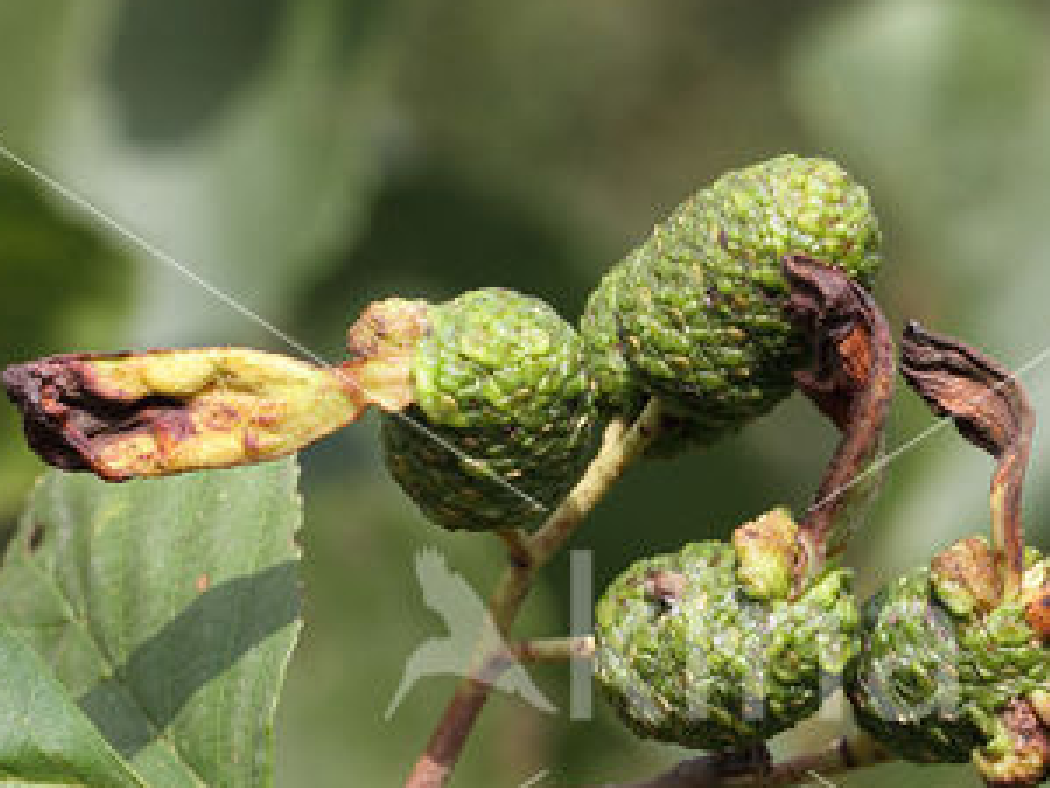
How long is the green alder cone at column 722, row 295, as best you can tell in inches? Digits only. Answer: 0.6
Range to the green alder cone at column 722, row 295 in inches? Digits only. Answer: 6.3
